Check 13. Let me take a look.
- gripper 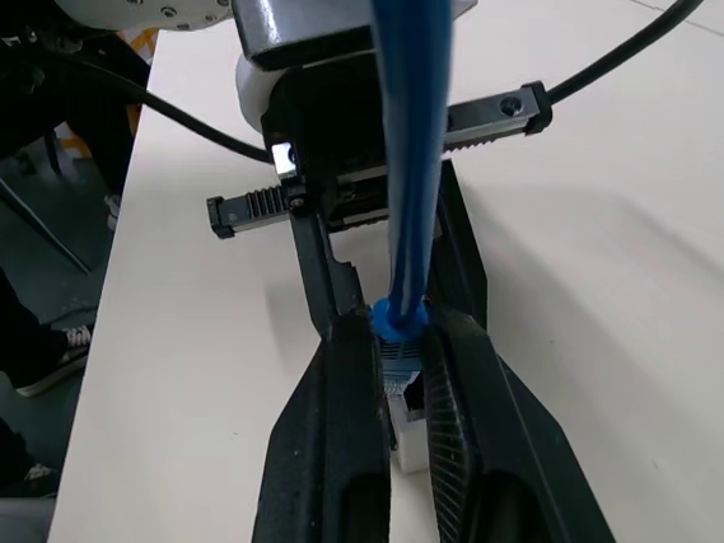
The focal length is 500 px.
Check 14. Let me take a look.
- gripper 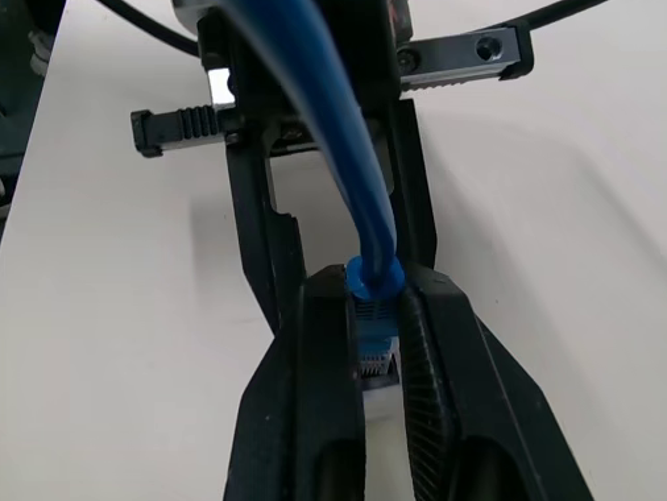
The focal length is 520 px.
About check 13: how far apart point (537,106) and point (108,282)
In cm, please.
18.1

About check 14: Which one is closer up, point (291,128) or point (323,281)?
point (323,281)

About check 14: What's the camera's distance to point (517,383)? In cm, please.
6.7

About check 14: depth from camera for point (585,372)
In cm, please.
15.3

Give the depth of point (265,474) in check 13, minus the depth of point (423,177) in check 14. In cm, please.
-6.7

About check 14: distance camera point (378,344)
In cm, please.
10.4

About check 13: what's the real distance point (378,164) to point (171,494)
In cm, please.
11.1

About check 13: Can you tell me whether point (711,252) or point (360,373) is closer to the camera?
point (360,373)

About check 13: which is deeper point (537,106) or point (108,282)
point (108,282)

